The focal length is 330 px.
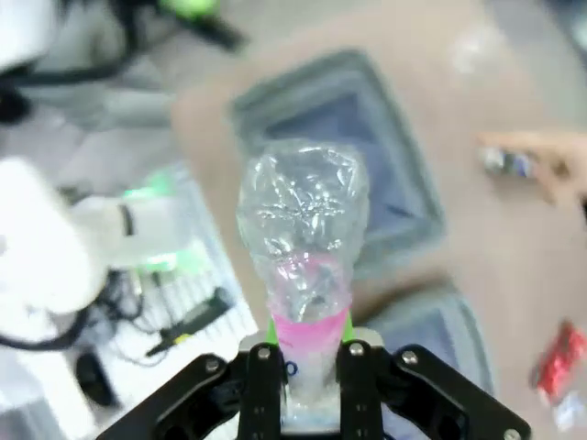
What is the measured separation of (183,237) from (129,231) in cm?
17.9

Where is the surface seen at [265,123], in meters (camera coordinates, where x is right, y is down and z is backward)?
(-0.042, -0.165, -0.511)

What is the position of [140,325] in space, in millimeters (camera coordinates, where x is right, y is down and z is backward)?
(-354, 229, -708)

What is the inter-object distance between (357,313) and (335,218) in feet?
1.359

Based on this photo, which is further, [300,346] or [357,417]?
[300,346]

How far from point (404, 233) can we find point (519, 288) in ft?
0.727

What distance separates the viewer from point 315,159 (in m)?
0.118

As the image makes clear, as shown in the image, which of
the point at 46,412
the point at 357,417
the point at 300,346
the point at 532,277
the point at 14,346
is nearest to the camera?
the point at 357,417

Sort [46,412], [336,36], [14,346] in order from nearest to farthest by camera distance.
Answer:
[14,346] < [336,36] < [46,412]

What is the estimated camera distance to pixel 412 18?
473mm

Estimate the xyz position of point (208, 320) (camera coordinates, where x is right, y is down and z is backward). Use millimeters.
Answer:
(-173, 192, -665)

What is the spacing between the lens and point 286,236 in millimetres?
110

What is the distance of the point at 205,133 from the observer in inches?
21.15

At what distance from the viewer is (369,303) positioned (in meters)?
0.491

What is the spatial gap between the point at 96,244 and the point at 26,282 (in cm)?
10.9

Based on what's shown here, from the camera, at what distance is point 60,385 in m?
0.626

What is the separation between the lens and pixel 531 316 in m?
0.439

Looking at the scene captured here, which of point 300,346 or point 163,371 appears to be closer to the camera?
point 300,346

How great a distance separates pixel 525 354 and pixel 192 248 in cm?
67.3

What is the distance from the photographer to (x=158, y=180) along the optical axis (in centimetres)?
69.8

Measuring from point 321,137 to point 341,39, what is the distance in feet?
0.589

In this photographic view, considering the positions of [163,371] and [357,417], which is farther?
[163,371]

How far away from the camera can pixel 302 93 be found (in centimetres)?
49.3
